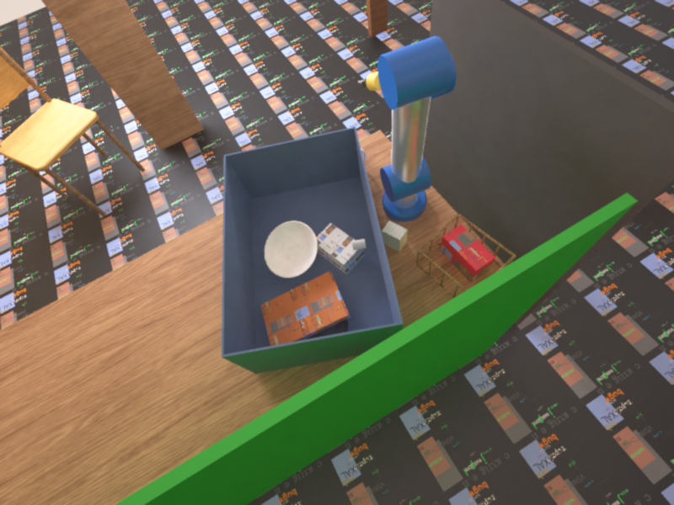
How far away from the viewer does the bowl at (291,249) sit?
109.0cm

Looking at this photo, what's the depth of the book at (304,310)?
99.0cm

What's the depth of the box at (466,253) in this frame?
96.1cm

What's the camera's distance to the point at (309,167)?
116.1cm

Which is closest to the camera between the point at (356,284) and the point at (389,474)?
The point at (356,284)

